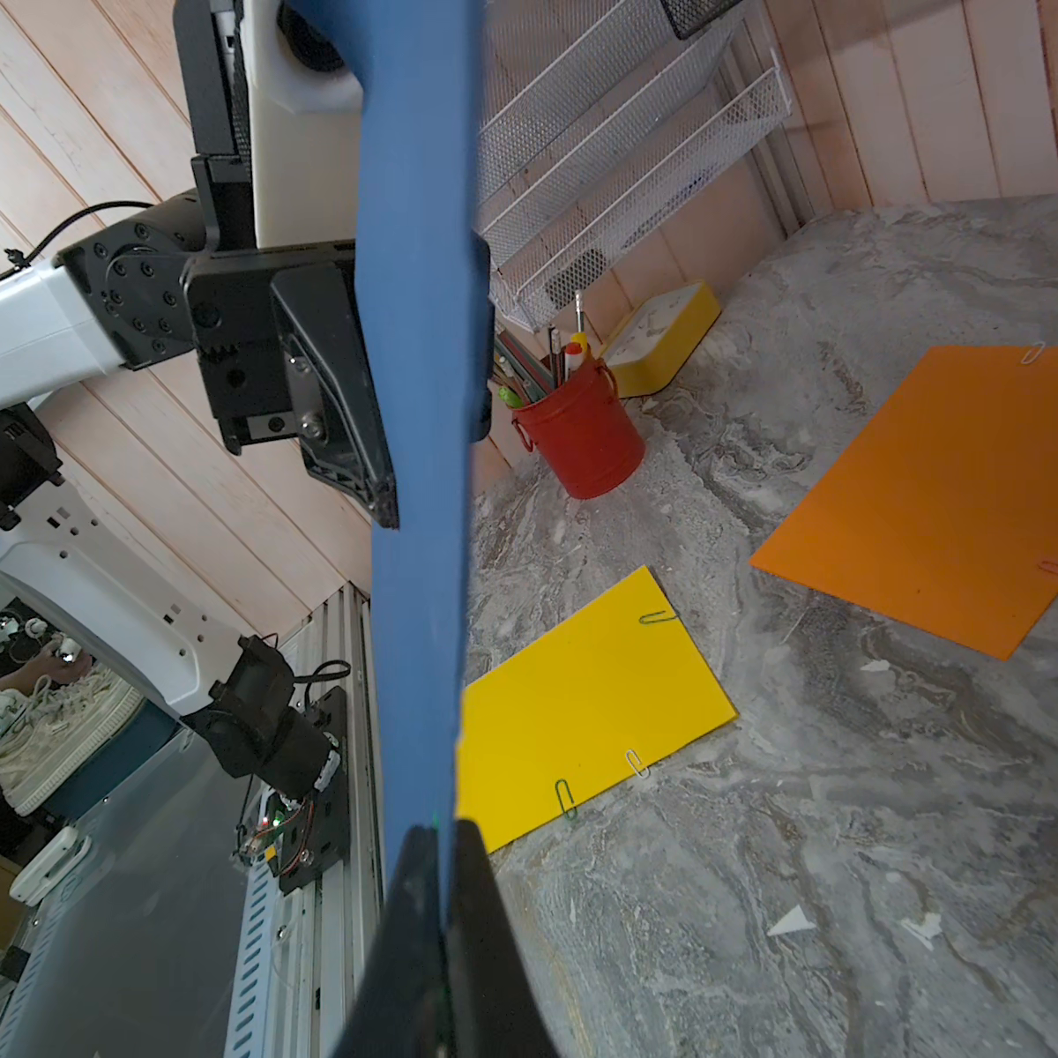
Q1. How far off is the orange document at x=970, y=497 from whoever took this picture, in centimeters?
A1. 34.6 cm

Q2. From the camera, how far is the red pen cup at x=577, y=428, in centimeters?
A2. 56.9 cm

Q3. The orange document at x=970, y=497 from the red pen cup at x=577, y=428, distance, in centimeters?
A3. 29.7 cm

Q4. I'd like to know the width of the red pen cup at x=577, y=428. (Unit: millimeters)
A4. 88 mm

